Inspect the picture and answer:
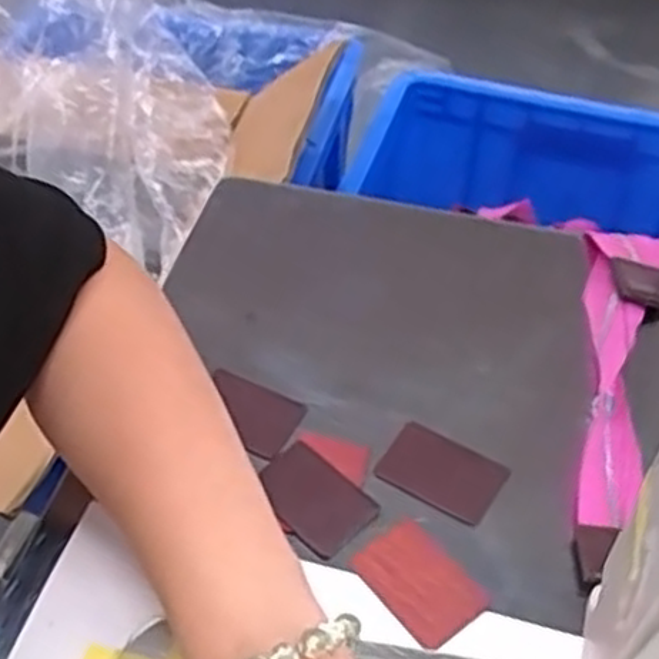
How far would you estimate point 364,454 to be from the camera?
428mm

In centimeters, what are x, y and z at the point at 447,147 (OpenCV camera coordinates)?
(11.9, -18.5, 98.2)

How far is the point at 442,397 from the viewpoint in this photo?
1.488 ft

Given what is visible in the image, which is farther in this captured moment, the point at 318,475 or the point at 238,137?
the point at 238,137

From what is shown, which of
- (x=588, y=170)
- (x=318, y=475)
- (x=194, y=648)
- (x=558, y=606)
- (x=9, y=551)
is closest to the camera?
(x=194, y=648)

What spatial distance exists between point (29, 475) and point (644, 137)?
63.0cm

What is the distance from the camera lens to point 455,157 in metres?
0.988

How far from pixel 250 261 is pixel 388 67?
578 mm

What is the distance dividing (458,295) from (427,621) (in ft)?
0.598

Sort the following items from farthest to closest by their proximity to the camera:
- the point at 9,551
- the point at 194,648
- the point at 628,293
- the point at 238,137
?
the point at 9,551 > the point at 238,137 > the point at 628,293 > the point at 194,648

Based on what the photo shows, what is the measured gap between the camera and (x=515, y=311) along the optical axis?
48.7 centimetres

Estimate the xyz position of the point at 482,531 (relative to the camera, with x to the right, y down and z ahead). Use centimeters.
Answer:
(6.6, 8.7, 40.7)

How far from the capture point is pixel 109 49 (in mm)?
771

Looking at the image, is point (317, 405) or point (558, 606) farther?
point (317, 405)

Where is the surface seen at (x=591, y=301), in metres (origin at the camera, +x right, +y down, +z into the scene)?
(0.132, -0.014, 0.485)

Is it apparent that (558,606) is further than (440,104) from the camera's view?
No

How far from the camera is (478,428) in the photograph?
441mm

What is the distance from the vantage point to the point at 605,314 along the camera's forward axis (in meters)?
0.480

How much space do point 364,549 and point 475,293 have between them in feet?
0.532

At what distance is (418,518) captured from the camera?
41.2cm

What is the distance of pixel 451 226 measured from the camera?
1.746 feet

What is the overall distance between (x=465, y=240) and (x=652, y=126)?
44.5cm

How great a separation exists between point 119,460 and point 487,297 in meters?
0.228
